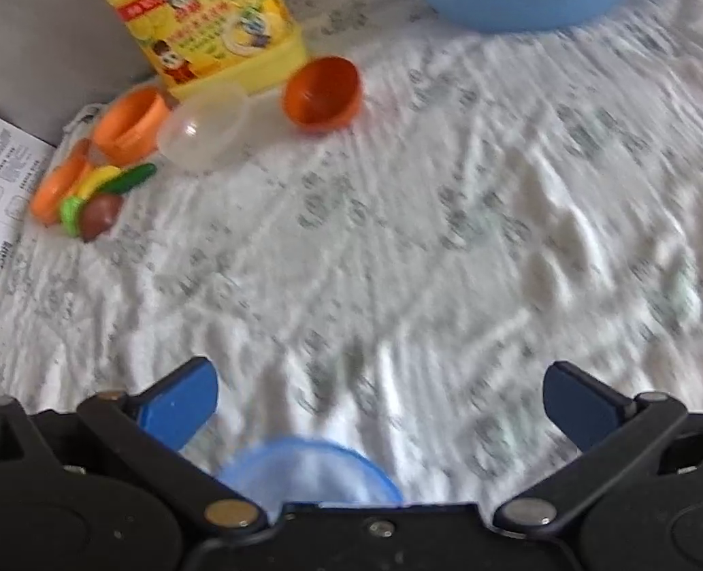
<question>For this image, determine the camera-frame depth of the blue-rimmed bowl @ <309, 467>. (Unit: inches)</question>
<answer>9.9 in or so.</answer>
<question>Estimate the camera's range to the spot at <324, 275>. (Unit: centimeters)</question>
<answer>It's about 32.2 cm away.</answer>
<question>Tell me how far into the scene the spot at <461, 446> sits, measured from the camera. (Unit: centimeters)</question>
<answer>I'd estimate 23.4 cm.</answer>
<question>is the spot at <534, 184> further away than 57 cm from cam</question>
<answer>no</answer>
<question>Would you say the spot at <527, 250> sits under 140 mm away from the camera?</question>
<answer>no</answer>
